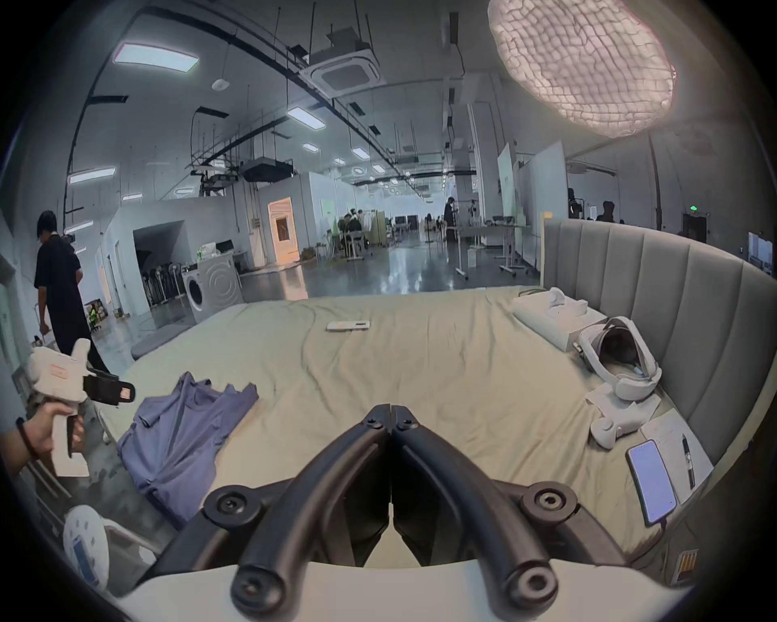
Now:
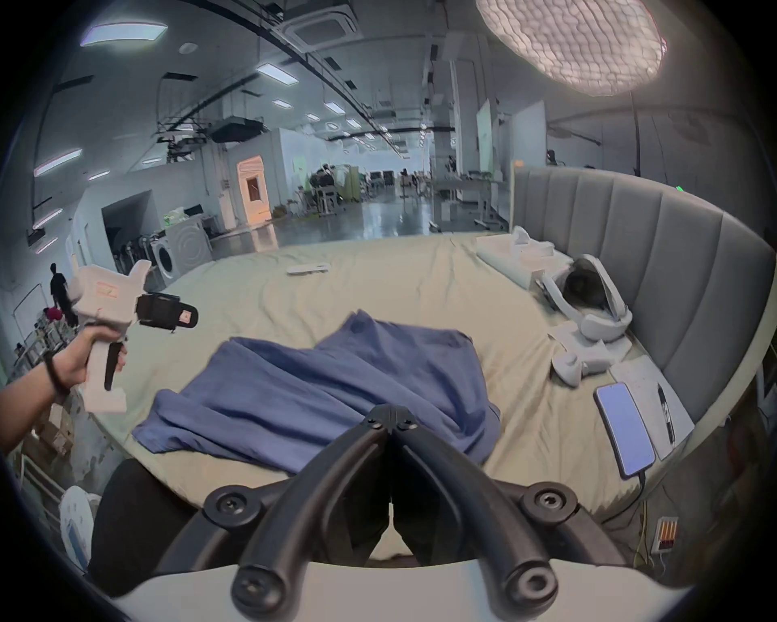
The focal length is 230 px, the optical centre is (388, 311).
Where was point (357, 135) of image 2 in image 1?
[382, 179]
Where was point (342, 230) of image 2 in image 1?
[369, 275]
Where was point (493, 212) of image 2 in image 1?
[518, 256]
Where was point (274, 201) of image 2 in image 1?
[303, 242]
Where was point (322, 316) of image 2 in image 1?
[368, 381]
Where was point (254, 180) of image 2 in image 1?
[283, 220]
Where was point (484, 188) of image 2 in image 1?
[508, 233]
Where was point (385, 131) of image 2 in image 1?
[408, 176]
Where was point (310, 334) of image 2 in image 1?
[358, 401]
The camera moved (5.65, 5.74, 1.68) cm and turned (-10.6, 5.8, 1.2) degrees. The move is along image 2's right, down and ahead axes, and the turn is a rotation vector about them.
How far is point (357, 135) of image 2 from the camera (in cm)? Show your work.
Same point in image 1: (382, 179)
Lens distortion: too large to triangulate
Depth by eye ~ 548.1 cm
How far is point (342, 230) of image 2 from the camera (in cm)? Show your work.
Same point in image 1: (369, 275)
Lens distortion: small
Without the rotation = (369, 275) rotated by (10.6, -5.8, -1.2) degrees = (342, 229)
Shift in y = 229 - 230 = -1 px, too small to triangulate
Depth by eye ~ 371.6 cm
